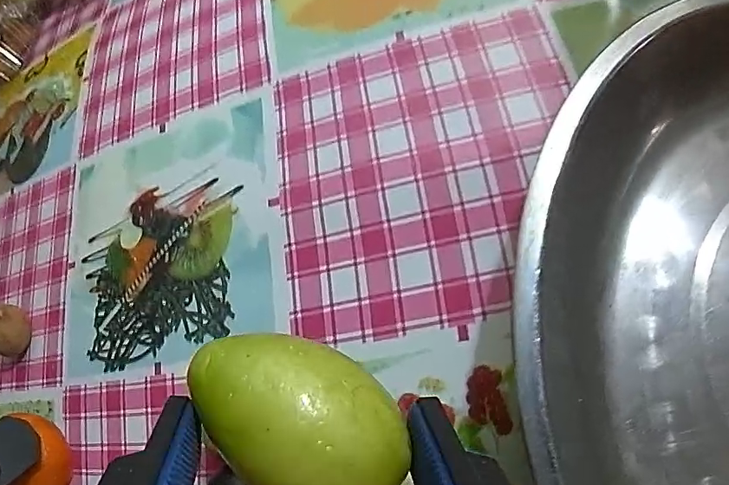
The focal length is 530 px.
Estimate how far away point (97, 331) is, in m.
0.235
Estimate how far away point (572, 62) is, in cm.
17.5
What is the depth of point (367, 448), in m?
0.102
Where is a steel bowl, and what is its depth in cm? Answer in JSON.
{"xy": [726, 301], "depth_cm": 13.1}
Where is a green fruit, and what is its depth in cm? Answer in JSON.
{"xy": [298, 419], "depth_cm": 10.3}
